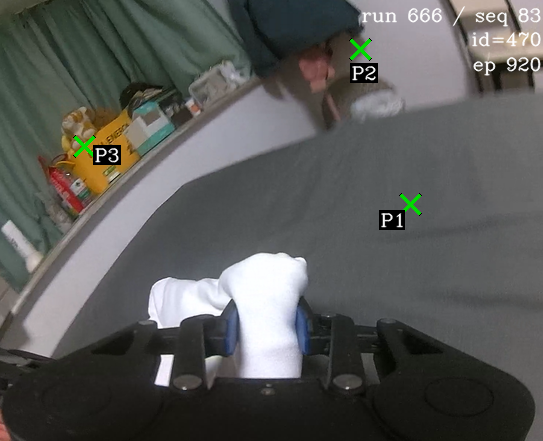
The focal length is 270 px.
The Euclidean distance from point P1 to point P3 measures 1.149 metres.
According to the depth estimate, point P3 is 0.894 metres from the camera.
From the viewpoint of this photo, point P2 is 1.235 metres away.
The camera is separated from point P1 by 0.233 metres.
